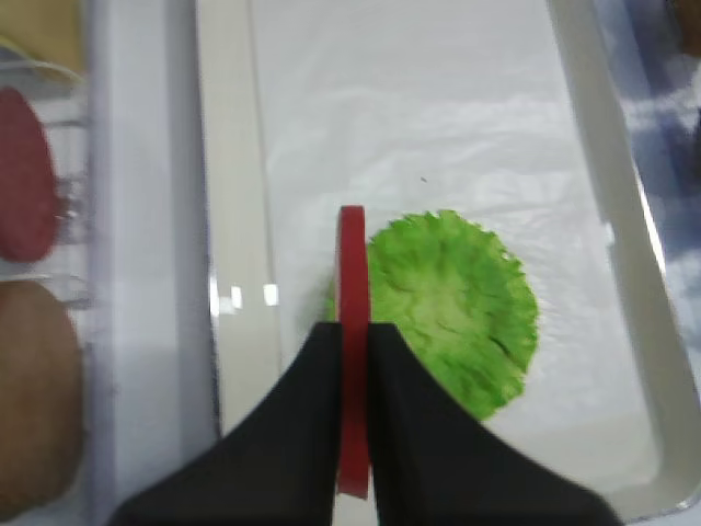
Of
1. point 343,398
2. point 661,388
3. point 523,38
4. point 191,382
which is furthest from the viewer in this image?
point 523,38

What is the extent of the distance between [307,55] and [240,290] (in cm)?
15.5

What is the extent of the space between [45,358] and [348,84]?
0.223m

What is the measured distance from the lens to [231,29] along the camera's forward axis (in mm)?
337

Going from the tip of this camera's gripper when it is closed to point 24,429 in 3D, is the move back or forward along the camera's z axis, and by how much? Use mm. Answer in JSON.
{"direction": "forward", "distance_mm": 79}

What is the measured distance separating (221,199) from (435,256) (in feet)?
0.412

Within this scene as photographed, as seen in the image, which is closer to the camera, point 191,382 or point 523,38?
point 191,382

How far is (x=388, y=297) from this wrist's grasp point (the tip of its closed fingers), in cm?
16.6

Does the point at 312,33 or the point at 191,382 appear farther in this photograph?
the point at 312,33

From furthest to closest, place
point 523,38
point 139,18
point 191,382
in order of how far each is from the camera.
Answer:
point 523,38 → point 139,18 → point 191,382

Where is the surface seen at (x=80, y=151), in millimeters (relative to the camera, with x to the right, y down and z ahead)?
(-155, -49, 308)

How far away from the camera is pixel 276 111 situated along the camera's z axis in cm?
32.7

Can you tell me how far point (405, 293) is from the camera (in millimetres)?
288

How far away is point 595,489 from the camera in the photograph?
0.971 ft

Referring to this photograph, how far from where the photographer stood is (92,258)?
29.4 centimetres

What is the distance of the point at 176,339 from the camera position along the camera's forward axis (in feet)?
0.947

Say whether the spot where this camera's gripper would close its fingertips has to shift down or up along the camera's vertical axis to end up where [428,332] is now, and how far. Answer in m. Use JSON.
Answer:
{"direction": "down", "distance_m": 0.022}

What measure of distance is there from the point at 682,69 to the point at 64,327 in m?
0.409

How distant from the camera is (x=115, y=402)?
276 mm

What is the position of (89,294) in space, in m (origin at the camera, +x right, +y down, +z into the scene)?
(-0.140, 0.030, 0.289)

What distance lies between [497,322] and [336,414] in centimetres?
21.1

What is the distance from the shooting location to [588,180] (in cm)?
33.9

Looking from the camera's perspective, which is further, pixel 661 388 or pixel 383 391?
pixel 661 388

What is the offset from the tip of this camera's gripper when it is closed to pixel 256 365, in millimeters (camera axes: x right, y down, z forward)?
(-52, 40, 166)

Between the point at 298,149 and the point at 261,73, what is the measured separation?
0.055 meters

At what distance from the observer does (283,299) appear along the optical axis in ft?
0.978

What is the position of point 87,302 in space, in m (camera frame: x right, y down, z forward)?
(-0.141, 0.034, 0.287)
